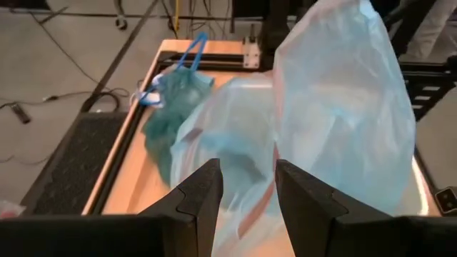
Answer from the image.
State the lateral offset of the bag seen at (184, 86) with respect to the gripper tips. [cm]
left: 10.3 cm
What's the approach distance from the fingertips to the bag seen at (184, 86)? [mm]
371 mm
